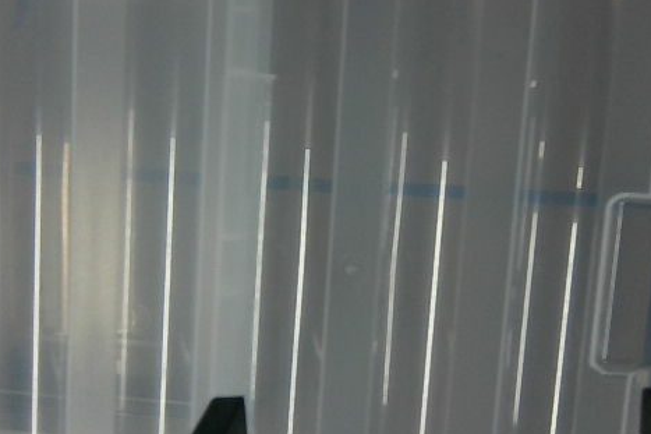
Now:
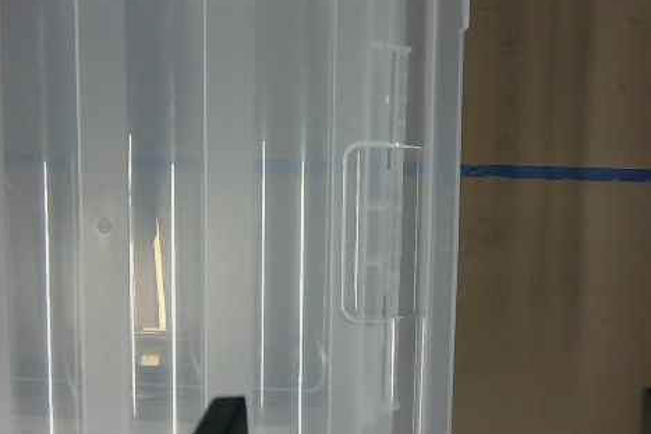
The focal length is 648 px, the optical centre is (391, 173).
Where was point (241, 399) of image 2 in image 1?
on the gripper
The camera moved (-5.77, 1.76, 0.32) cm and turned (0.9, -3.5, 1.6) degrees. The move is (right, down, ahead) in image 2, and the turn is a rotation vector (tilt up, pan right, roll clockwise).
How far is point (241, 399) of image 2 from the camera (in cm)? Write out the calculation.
Match in image 1: it moves with the camera, so can't triangulate
Estimated depth ~ 14.6 cm
